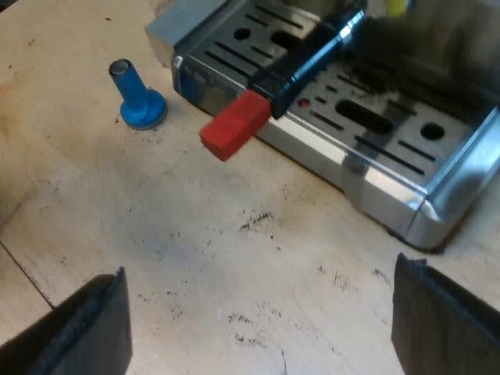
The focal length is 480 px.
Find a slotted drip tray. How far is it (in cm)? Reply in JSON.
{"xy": [375, 125], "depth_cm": 42.1}
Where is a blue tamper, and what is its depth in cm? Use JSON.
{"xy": [139, 100], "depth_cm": 51.0}
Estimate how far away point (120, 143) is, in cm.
52.8
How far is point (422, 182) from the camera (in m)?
0.38
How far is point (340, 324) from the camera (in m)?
0.39
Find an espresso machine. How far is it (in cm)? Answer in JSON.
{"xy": [457, 168], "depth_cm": 38.2}
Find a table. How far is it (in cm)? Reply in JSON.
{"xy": [194, 234], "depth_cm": 45.5}
